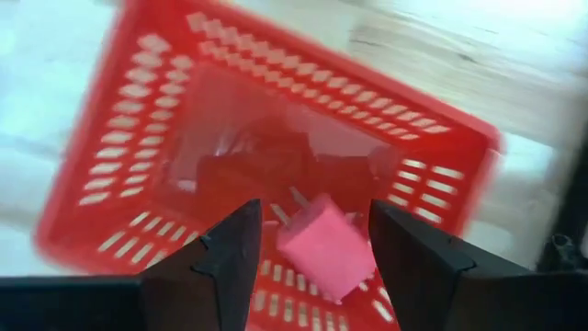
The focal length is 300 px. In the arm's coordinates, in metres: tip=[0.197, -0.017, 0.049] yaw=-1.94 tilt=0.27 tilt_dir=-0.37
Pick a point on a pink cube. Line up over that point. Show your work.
Pink cube: pixel (326, 248)
Where the gripper would land: (311, 186)
Error right in the image ≈ 0.005 m
Error up in the image ≈ -0.024 m
Image right, in the arm's axes = (cos(yaw), sin(yaw)) = (cos(-1.94), sin(-1.94)) = (-0.361, -0.933)
Image up, in the arm's axes = (-sin(yaw), cos(yaw)) = (0.933, -0.361)
Move = error right * image right + error up * image up = 0.005 * (-0.361, -0.933) + (-0.024) * (0.933, -0.361) = (-0.024, 0.004) m
New position = tip + move = (0.197, -0.017) + (-0.024, 0.004) = (0.173, -0.013) m
Length of the move = sqrt((-0.024)^2 + 0.004^2) = 0.024 m
Lined up before the move (within 0.02 m)? 0.024 >= 0.02, so no
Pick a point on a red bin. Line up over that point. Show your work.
Red bin: pixel (147, 138)
Where the gripper would land: (311, 186)
Error right in the image ≈ -0.082 m
Error up in the image ≈ 0.027 m
Image right, in the arm's axes = (cos(yaw), sin(yaw)) = (cos(-1.94), sin(-1.94)) = (-0.361, -0.933)
Image up, in the arm's axes = (-sin(yaw), cos(yaw)) = (0.933, -0.361)
Move = error right * image right + error up * image up = -0.082 * (-0.361, -0.933) + 0.027 * (0.933, -0.361) = (0.055, 0.067) m
New position = tip + move = (0.197, -0.017) + (0.055, 0.067) = (0.252, 0.050) m
Length of the move = sqrt(0.055^2 + 0.067^2) = 0.087 m
Lined up before the move (within 0.02 m)? 0.087 >= 0.02, so no
